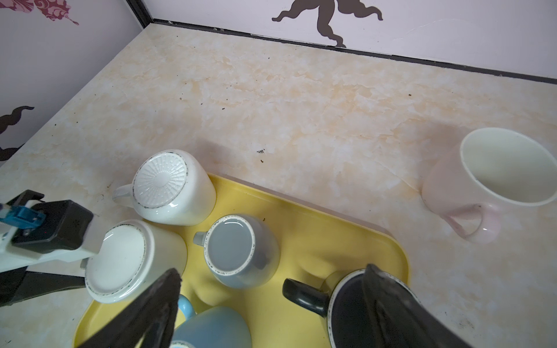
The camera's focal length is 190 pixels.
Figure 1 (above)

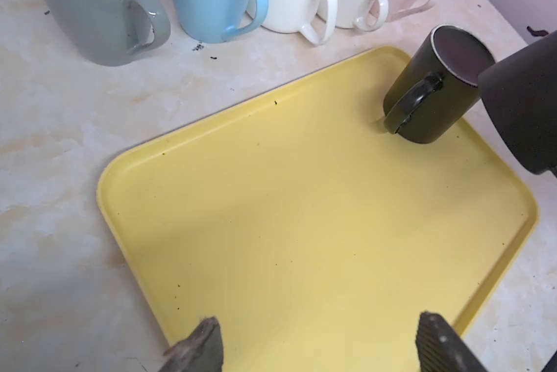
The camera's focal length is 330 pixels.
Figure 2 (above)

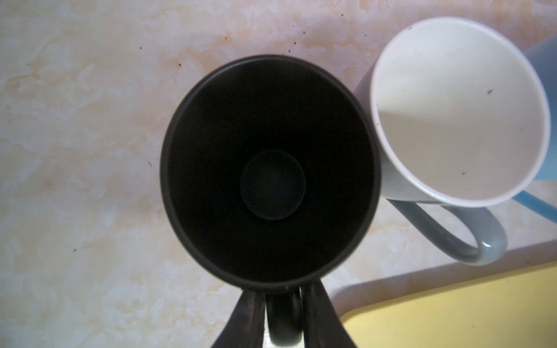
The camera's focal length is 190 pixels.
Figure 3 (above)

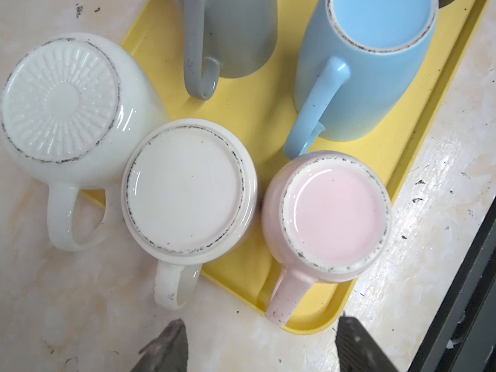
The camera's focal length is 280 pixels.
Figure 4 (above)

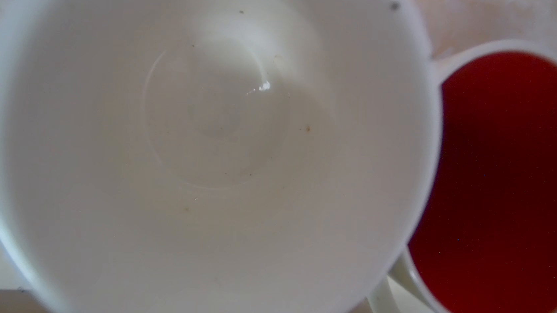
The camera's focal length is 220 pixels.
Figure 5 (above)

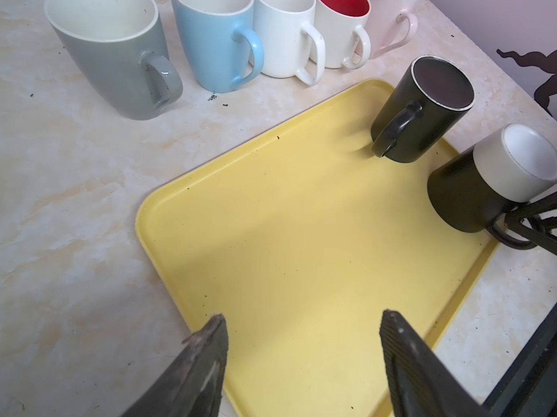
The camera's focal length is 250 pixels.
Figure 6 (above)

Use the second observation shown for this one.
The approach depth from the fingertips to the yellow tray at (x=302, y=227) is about 0.166 m.
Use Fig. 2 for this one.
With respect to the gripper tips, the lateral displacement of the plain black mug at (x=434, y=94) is 0.112 m to the right.
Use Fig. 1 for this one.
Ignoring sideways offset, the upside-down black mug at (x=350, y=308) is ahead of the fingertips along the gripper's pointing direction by 0.034 m.
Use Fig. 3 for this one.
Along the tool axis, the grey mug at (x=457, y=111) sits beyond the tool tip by 0.053 m.
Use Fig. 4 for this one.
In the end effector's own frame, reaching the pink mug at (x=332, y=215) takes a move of 0.035 m to the right, 0.013 m up and 0.049 m forward.
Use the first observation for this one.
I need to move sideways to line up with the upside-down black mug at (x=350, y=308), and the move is 0.065 m to the right.
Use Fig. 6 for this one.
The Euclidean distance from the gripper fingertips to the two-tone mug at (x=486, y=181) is 0.259 m.
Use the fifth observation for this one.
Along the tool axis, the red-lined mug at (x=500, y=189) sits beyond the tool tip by 0.018 m.
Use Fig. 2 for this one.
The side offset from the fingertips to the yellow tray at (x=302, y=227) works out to 0.013 m to the left.
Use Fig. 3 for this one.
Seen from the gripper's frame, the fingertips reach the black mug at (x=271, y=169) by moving 0.007 m to the left, 0.014 m up and 0.079 m forward.
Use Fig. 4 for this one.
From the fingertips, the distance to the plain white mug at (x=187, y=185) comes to 0.094 m.
